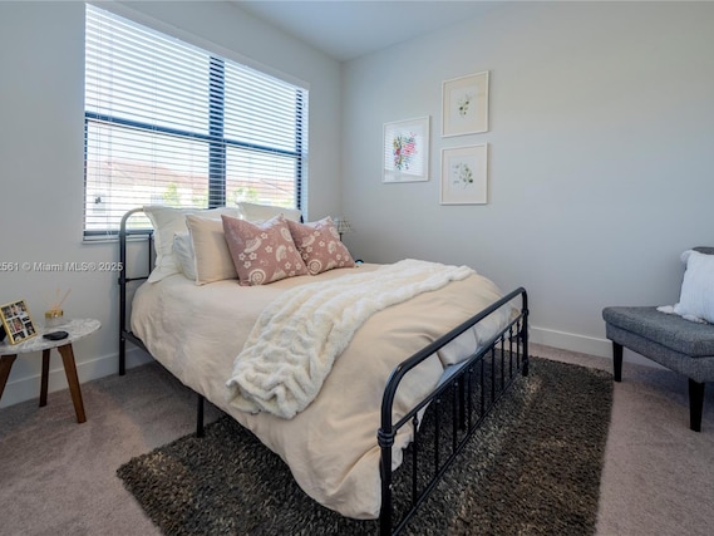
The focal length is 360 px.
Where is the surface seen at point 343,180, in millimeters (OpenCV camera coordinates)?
(-146, -953, 3949)

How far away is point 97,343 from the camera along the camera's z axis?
2328 mm

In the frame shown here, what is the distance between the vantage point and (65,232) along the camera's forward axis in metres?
2.15

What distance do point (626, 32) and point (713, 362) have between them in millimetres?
2150

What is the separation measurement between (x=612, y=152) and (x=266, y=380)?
2.69m

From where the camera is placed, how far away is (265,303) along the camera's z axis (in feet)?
5.21

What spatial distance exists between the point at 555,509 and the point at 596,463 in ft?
1.25

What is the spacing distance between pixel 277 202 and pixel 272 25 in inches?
59.2

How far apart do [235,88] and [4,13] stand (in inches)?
54.8

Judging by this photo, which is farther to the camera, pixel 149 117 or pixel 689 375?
pixel 149 117

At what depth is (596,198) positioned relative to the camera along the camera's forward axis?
2.55m

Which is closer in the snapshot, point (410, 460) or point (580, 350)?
point (410, 460)

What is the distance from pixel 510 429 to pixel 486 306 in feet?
1.92

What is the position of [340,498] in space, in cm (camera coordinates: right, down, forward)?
(-4, 62, 97)

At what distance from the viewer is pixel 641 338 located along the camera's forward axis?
78.4 inches

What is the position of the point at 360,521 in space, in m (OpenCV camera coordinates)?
(0.01, 0.83, 1.19)

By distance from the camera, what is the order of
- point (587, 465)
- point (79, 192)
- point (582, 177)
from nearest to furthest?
1. point (587, 465)
2. point (79, 192)
3. point (582, 177)

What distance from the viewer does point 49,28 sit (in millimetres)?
2015

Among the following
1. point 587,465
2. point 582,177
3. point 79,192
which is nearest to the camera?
point 587,465

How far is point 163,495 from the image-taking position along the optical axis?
1.32 m

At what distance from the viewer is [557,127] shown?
2664mm

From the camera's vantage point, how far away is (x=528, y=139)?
279 centimetres

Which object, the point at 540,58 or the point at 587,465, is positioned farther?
the point at 540,58
